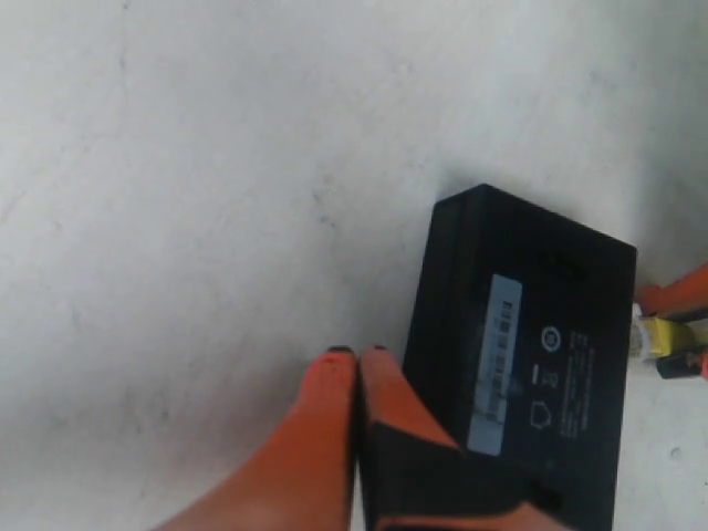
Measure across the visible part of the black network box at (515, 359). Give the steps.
Real span ≈ 6.3 cm
Edge pixels: (505, 473), (530, 204)
Span in pixels = √((530 − 505)² + (473 − 204)²) = 270 px
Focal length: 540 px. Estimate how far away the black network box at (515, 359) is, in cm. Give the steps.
Distance = focal length × real span / span in pixels = 540 × 6.3 / 270 = 12.6 cm
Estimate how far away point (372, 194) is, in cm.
14.3
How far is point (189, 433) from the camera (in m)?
0.116
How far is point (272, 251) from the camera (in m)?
0.130
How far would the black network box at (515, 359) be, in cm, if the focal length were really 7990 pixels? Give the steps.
Distance = focal length × real span / span in pixels = 7990 × 6.3 / 270 = 186.4 cm
